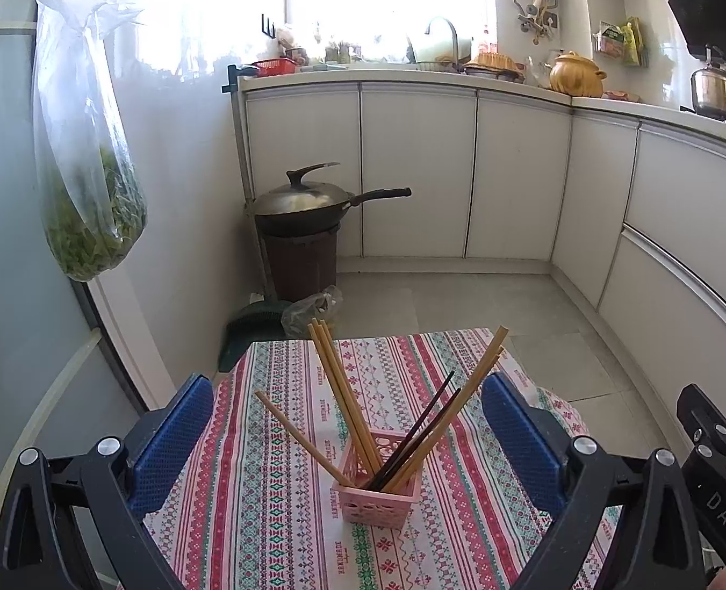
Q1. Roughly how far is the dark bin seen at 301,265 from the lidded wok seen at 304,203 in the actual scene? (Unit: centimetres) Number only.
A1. 20

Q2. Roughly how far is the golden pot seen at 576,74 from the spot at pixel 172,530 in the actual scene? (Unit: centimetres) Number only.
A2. 153

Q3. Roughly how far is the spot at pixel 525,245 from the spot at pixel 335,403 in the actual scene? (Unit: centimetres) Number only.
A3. 109

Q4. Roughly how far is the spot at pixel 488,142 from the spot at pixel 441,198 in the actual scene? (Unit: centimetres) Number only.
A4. 27

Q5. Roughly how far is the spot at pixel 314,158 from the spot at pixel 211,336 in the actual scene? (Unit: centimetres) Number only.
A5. 67

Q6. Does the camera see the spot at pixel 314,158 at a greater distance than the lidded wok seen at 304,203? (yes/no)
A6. Yes

